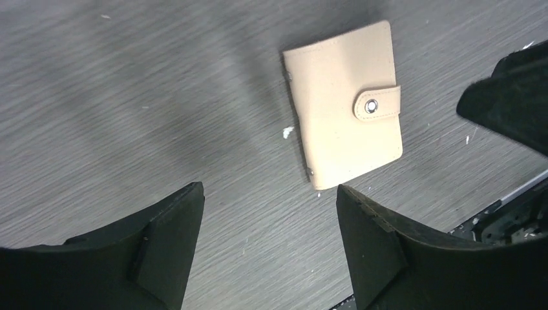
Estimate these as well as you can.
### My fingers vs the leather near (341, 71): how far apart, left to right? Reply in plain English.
Should be 0.048 metres to the right.

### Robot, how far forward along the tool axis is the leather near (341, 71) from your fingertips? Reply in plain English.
It's 0.078 metres.

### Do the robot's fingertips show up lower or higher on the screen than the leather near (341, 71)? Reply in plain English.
In the camera image, the robot's fingertips appear lower than the leather near (341, 71).

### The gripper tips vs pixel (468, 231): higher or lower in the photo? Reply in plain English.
The gripper tips are higher in the photo.

